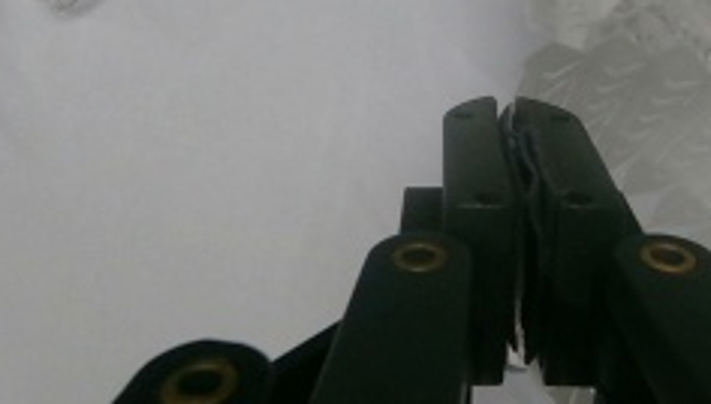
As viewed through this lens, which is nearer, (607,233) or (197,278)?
(607,233)

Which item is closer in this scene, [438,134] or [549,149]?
[549,149]

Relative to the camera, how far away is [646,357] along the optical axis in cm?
6.2

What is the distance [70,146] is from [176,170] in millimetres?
42

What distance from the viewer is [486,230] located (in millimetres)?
81

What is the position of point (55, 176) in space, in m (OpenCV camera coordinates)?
(-0.098, -0.009, 0.233)

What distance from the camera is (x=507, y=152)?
9.7cm

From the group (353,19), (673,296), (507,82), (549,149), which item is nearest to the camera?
(673,296)

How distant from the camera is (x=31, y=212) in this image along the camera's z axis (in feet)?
0.763

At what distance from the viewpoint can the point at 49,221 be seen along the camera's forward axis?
0.753ft

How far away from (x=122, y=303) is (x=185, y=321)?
0.88 inches

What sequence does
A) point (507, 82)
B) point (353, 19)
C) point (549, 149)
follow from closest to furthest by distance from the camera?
point (549, 149)
point (507, 82)
point (353, 19)

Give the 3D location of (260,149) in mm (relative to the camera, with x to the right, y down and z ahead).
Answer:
(-29, -17, 212)

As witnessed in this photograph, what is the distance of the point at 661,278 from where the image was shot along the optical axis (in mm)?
67

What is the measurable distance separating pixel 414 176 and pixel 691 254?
0.124m

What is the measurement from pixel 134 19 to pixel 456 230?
196mm

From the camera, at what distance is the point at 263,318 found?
19.7 cm

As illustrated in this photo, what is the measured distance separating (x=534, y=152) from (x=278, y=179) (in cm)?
12.4

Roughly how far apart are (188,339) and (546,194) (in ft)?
0.479

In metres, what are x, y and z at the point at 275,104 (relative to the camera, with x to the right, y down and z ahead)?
(-0.025, -0.032, 0.214)

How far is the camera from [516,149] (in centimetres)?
9.9

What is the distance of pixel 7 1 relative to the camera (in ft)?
0.861

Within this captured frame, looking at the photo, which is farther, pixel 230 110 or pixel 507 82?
pixel 230 110
